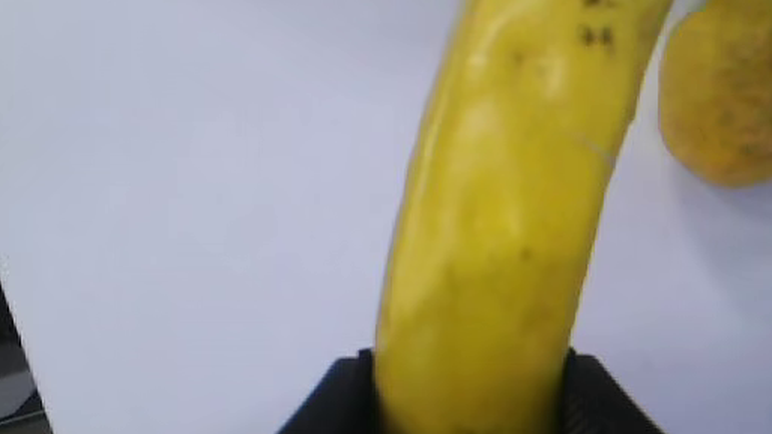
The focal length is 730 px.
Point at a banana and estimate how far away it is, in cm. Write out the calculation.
Pixel: (530, 110)
Endpoints: (393, 247), (581, 284)
Size in the image = √((581 − 393)² + (284 − 247)²) = 192 px
Actual size ≈ 2.9 cm
Depth = focal length × actual size ÷ size in the image = 730 × 2.9 ÷ 192 = 11.0 cm
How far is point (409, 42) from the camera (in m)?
0.29
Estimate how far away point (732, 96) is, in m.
0.24
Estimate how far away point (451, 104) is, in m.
0.11
